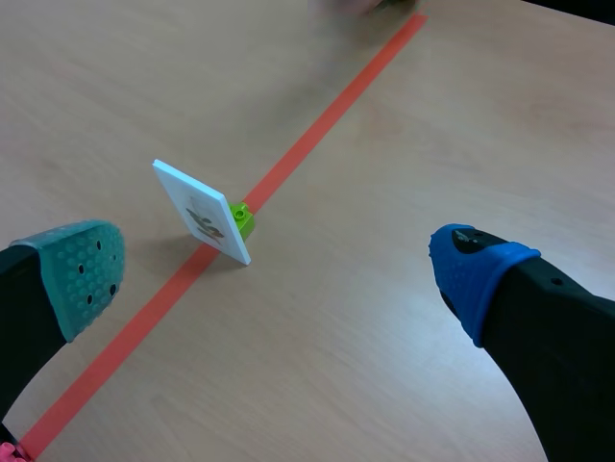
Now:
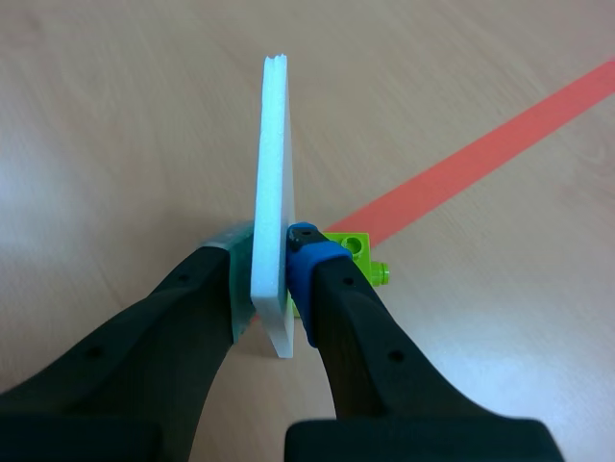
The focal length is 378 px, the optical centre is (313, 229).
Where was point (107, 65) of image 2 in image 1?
[99, 168]
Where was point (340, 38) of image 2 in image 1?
[220, 107]
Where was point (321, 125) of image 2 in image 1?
[223, 155]
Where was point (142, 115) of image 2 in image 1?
[129, 185]
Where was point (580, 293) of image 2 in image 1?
[375, 184]
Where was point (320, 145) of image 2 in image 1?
[226, 165]
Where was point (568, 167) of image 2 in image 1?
[358, 128]
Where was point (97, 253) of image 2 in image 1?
[133, 255]
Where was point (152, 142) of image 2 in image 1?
[139, 196]
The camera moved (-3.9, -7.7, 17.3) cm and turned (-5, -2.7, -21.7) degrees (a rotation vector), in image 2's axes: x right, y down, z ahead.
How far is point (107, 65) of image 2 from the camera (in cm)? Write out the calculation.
In image 1: (99, 168)
Lens distortion: small
Corrected for the turn = (99, 168) rotated by (5, 2.7, 21.7) degrees = (160, 64)
Disparity in x = 160 - 107 = 53 px
Pixels from centre = 160 - 313 = -153 px
Depth = (focal length * move right - pixels from centre * move ahead) / disparity = (378 * (-3.9) - (-153) * 17.3) / 53 = (-1474.2 - (-2646.9)) / 53 = 1172.7 / 53 = 22.1 cm
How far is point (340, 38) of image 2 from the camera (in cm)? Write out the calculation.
In image 1: (220, 107)
Lens distortion: small
Corrected for the turn = (220, 107) rotated by (5, 2.7, 21.7) degrees = (294, 48)
Disparity in x = 294 - 340 = -46 px
Pixels from centre = 294 - 313 = -19 px
Depth = (focal length * move right - pixels from centre * move ahead) / disparity = (378 * (-3.9) - (-19) * 17.3) / (-46) = (-1474.2 - (-328.7)) / (-46) = -1145.5 / (-46) = 24.9 cm
